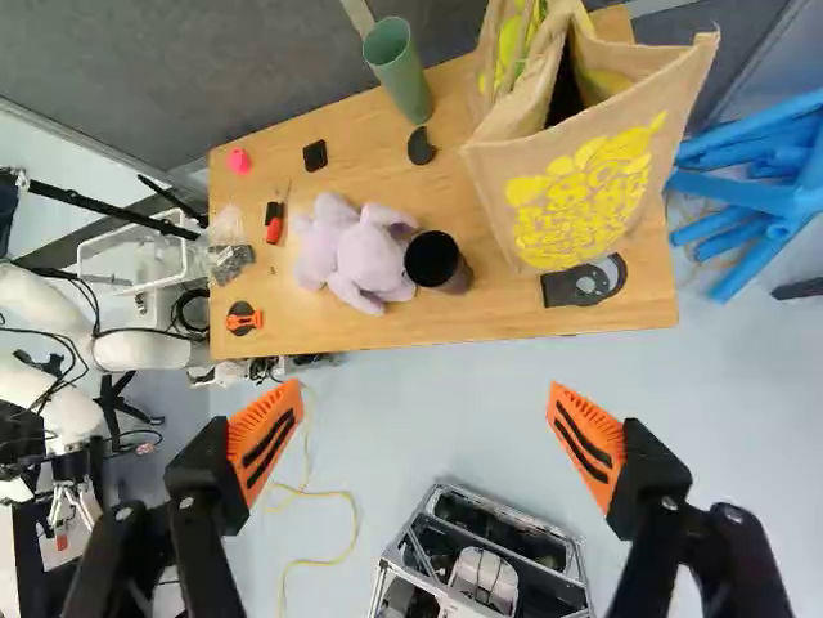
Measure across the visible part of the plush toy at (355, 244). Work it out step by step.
Physical size ~ 16.6 cm
Edge pixels: (343, 298), (364, 207)
Size in the image = sqrt((364 - 343)**2 + (298 - 207)**2) = 93 px
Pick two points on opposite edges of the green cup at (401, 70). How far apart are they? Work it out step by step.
Physical size ~ 7.8 cm
Edge pixels: (380, 78), (420, 65)
Size in the image = sqrt((420 - 380)**2 + (78 - 65)**2) = 42 px
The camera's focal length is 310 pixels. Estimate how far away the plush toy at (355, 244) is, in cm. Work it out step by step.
Depth = focal length * physical size / size in the image = 310 * 16.6 / 93 = 55.3 cm
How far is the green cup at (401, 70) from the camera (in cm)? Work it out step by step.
Depth = focal length * physical size / size in the image = 310 * 7.8 / 42 = 57.6 cm
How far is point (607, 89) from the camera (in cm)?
32.3
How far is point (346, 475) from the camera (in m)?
1.484
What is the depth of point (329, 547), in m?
1.494
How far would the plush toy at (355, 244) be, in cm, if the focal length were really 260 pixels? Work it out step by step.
Depth = focal length * physical size / size in the image = 260 * 16.6 / 93 = 46.4 cm
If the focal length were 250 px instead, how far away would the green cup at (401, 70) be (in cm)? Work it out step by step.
Depth = focal length * physical size / size in the image = 250 * 7.8 / 42 = 46.4 cm
